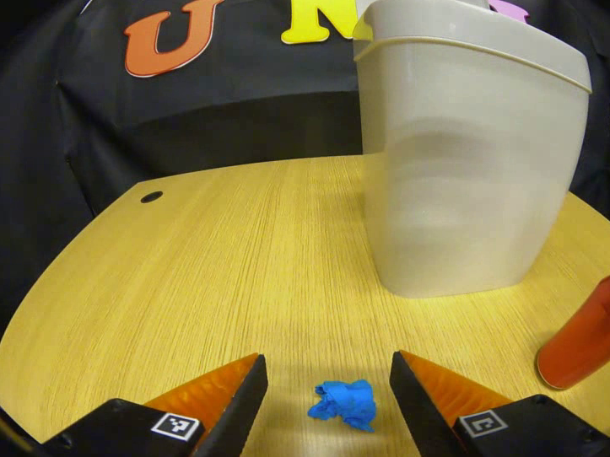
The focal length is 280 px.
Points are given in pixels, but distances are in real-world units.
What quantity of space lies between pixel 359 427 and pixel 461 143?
0.214m

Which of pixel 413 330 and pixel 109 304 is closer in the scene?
pixel 413 330

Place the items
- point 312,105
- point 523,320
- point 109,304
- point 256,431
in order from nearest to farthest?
point 256,431 → point 523,320 → point 109,304 → point 312,105

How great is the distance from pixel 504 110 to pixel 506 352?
20.5 cm

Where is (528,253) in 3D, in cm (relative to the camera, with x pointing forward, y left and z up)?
(18.5, -20.3, -2.1)

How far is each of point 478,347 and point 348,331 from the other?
110 mm

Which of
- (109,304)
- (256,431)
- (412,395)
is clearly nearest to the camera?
(412,395)

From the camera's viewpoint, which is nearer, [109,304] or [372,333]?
[372,333]

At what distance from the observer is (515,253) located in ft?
0.609

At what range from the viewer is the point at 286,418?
0.451 feet

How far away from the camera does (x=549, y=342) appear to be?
13.7cm

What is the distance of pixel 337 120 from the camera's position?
56.4cm

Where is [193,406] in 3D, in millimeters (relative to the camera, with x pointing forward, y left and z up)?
(82, 49, -81)

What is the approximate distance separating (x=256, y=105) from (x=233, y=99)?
0.057 metres

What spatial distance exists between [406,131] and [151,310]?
287mm

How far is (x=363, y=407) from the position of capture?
13.4 centimetres

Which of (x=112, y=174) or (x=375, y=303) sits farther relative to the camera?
(x=112, y=174)

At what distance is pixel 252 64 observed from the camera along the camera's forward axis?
1.604 ft

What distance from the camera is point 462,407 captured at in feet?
0.228

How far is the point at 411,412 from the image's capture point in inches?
3.61

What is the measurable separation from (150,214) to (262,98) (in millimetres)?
360

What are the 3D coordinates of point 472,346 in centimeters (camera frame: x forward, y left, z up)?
(16.4, -13.1, -10.5)

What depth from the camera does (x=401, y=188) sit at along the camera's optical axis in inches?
6.85
